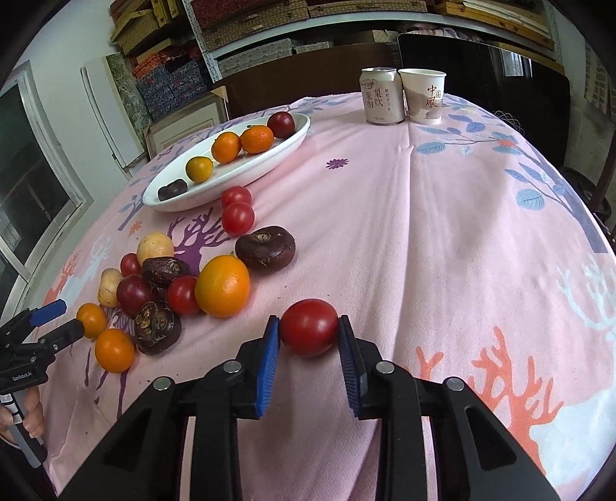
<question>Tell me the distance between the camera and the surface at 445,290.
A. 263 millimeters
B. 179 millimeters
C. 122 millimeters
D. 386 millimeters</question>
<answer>C</answer>
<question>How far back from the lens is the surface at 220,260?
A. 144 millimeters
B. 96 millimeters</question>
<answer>A</answer>
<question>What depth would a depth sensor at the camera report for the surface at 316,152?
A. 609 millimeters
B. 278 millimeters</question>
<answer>B</answer>
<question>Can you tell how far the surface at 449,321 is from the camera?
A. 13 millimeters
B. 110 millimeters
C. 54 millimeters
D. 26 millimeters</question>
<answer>B</answer>
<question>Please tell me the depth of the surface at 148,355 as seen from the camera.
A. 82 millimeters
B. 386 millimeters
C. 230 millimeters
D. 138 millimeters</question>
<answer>D</answer>
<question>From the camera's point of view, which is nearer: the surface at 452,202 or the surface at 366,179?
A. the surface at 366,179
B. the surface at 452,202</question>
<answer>B</answer>
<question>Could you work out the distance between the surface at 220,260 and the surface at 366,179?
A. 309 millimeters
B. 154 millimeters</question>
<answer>B</answer>
